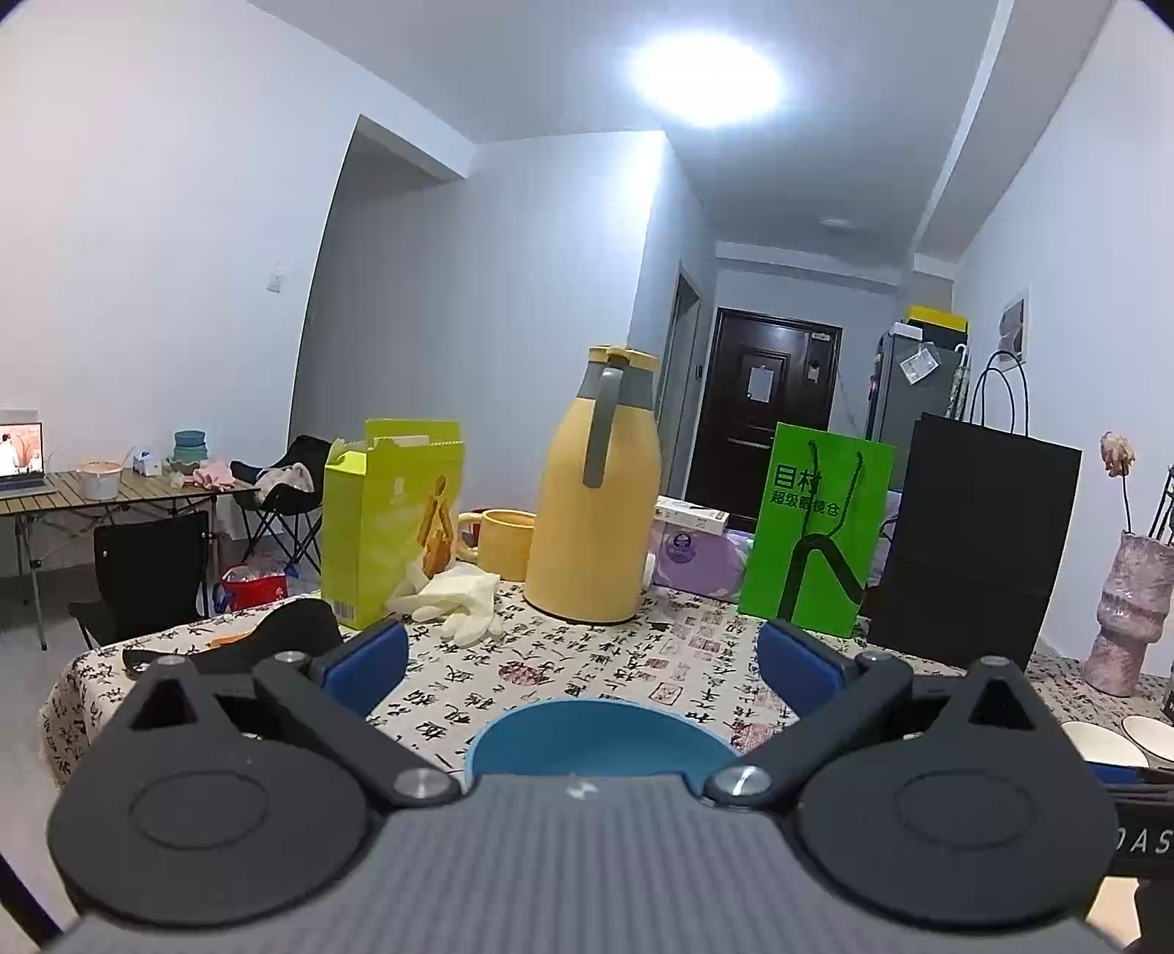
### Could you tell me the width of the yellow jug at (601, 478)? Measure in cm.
around 13.8 centimeters

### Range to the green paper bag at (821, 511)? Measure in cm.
around 72.4 centimeters

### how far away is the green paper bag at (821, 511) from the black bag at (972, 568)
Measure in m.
around 0.244 meters

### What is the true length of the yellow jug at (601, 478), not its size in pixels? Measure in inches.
around 12.8 inches

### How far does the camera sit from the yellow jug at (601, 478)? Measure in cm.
around 60.4 centimeters

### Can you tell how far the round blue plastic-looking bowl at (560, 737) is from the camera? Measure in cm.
around 31.4 centimeters

